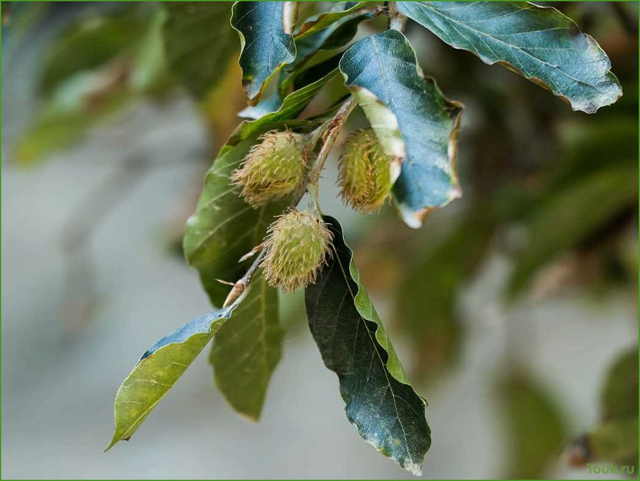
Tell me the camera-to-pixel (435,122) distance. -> About 0.275 metres.
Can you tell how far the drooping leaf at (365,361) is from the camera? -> The camera is 0.294 metres from the drooping leaf at (365,361).
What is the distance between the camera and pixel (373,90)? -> It's 0.277 metres away.
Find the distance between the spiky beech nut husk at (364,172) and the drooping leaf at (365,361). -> That's roughly 0.051 metres.
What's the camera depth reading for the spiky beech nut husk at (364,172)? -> Its depth is about 0.288 metres.
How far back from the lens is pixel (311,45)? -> It's roughly 0.320 metres from the lens.
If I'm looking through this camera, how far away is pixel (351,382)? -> That's 0.294 metres.
